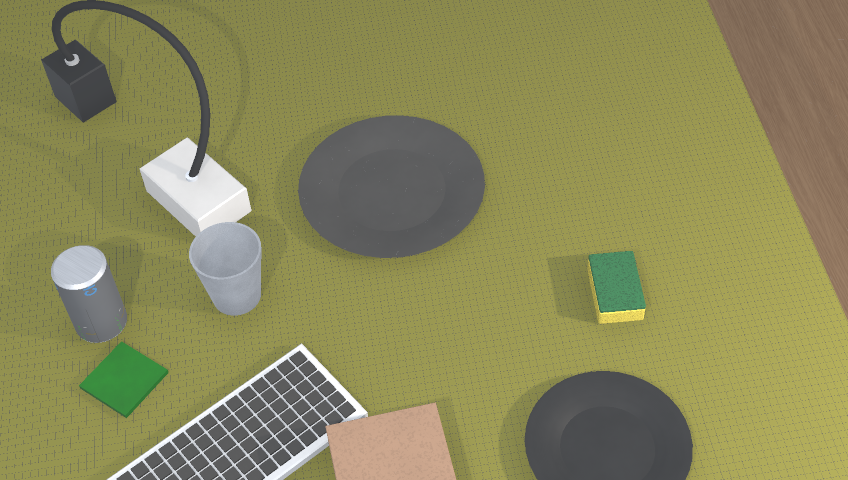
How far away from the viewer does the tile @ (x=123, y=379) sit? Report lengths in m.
I'd say 1.55 m.

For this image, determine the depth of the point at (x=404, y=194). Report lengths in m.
The camera is 1.72 m from the point at (x=404, y=194).

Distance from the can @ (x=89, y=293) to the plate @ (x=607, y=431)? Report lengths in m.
Around 0.63 m.

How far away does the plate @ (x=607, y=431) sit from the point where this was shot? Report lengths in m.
Its depth is about 1.48 m.

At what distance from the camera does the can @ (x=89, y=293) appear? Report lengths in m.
That's 1.51 m.

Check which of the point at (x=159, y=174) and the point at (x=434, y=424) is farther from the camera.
It's the point at (x=159, y=174).

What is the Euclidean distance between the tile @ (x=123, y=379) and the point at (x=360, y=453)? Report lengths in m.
Estimated: 0.33 m.

